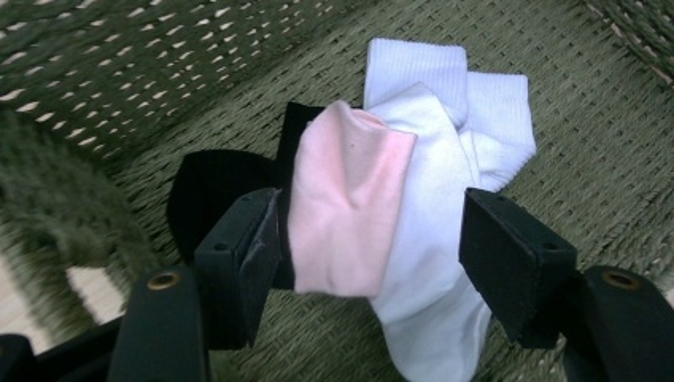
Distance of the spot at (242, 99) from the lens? 238 millimetres
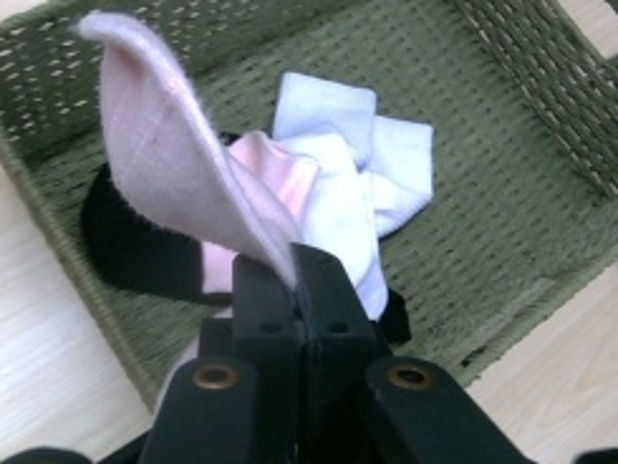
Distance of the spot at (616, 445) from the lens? 417 millimetres
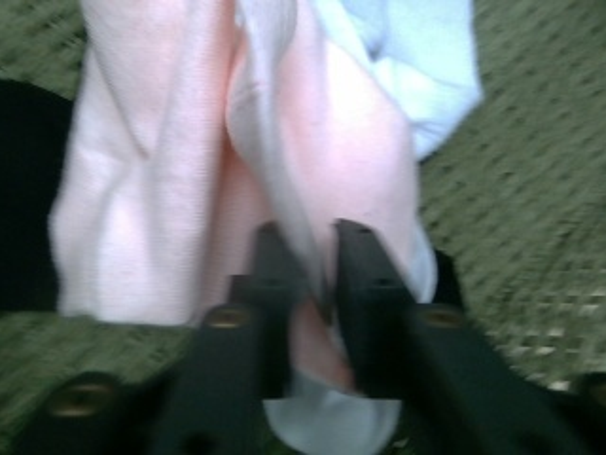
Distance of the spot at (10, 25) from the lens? 155 millimetres
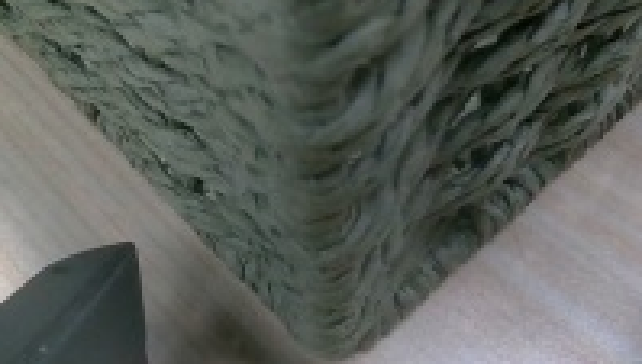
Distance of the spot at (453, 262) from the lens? 135 millimetres
